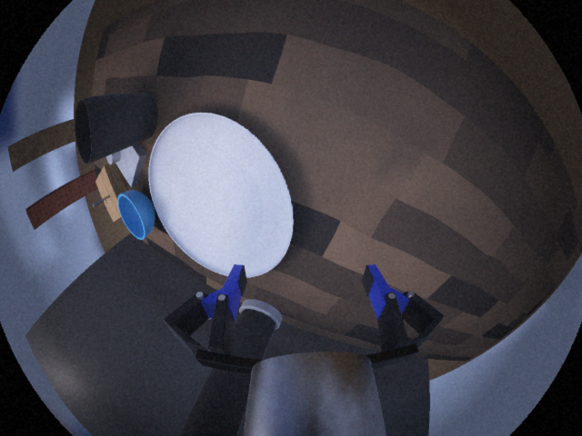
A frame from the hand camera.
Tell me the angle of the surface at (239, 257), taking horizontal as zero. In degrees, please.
12 deg.
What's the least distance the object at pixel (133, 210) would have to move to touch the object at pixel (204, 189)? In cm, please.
1.2 centimetres.
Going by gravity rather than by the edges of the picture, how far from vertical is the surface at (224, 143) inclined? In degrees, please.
79 deg.
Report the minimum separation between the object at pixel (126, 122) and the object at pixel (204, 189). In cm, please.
2.6 centimetres.
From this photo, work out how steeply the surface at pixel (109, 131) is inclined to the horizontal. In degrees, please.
89 deg.
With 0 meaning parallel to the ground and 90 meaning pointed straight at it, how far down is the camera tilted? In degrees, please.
57 deg.
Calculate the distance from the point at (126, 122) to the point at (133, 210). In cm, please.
21.5 centimetres.
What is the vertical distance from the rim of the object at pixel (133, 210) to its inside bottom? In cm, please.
4.9 centimetres.
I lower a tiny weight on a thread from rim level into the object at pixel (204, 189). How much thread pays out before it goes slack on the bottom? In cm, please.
1.7 centimetres.
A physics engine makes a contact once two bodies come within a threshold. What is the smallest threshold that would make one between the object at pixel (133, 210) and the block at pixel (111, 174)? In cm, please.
1.8 centimetres.
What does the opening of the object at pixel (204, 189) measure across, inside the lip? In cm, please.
24.8 centimetres.
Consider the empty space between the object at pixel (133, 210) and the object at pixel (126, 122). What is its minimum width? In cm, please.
8.4 centimetres.
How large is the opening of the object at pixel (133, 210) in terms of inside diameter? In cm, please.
8.9 centimetres.
